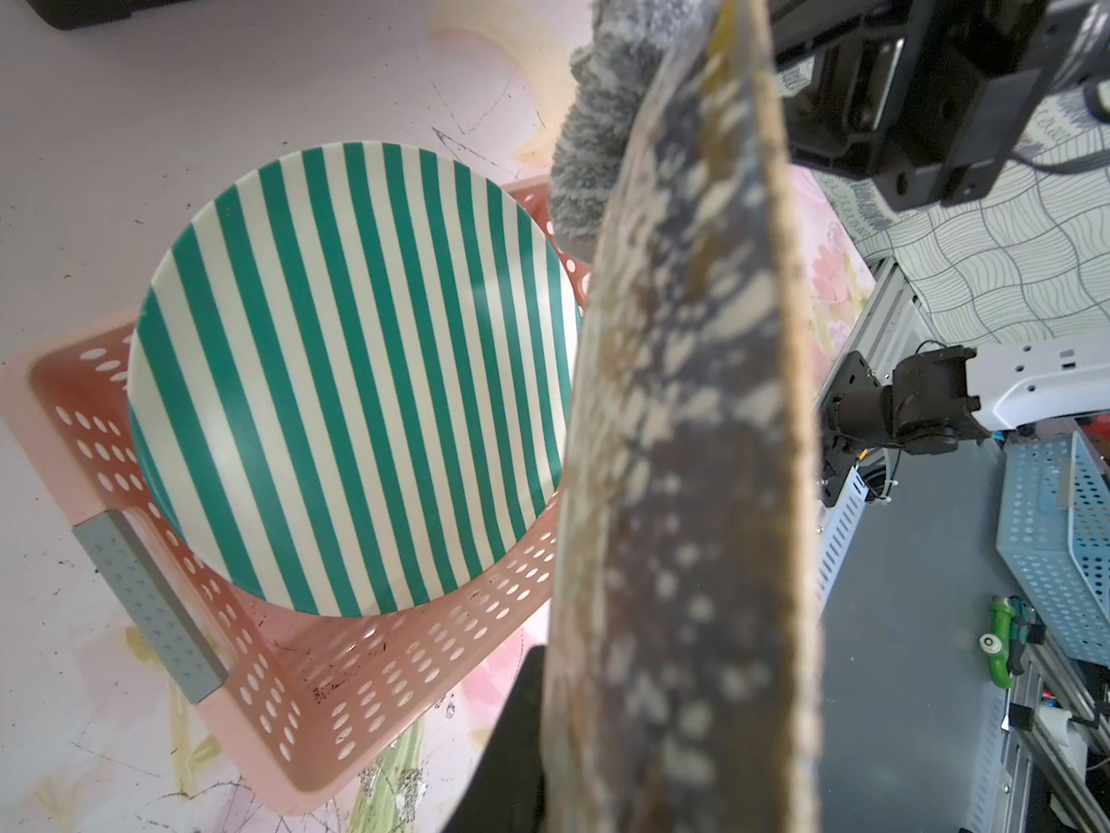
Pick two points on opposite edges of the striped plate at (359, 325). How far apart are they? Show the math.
True size ~ 23.2 cm
Opposite edges: (322, 613), (377, 143)
Size in the image = sqrt((377 - 322)**2 + (613 - 143)**2) = 473 px
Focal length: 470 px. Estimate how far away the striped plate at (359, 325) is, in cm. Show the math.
Depth = focal length * true size / size in the image = 470 * 23.2 / 473 = 23.1 cm
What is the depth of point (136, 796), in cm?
22.8
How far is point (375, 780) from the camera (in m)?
0.27
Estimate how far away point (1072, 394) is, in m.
0.38
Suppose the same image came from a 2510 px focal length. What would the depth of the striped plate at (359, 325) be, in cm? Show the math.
Depth = focal length * true size / size in the image = 2510 * 23.2 / 473 = 123.1 cm
